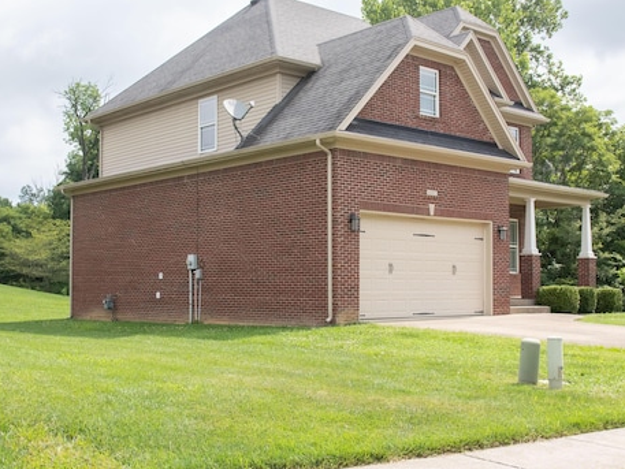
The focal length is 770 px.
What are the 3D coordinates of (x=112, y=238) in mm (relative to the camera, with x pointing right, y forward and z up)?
(-5596, 21576, -115)

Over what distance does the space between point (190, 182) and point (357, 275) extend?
540 centimetres

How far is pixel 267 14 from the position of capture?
22643 mm

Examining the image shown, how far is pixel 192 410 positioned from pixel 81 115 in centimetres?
5066

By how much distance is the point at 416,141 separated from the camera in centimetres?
1708

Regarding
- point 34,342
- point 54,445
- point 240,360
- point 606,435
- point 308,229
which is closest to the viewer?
point 54,445

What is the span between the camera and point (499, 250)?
19.1 metres

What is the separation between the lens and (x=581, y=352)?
1172 cm

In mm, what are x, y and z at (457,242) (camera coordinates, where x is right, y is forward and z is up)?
(3434, 18446, -196)

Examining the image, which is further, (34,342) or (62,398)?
(34,342)

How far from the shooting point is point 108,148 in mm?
25224

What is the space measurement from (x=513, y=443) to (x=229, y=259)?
480 inches

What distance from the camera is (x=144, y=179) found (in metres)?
20.5

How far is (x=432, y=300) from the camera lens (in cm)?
1785

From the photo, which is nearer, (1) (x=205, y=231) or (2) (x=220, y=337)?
(2) (x=220, y=337)

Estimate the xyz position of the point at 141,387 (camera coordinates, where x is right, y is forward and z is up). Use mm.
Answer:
(-1669, 7498, -1495)

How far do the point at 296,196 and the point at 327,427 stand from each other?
10.4m

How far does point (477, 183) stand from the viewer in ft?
61.1

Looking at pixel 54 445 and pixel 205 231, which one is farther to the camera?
pixel 205 231

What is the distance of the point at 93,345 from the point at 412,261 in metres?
7.78

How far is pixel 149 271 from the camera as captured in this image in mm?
20328

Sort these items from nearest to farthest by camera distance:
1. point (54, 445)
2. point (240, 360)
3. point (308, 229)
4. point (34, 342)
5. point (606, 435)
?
point (54, 445), point (606, 435), point (240, 360), point (34, 342), point (308, 229)

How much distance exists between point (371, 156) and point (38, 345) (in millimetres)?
7811
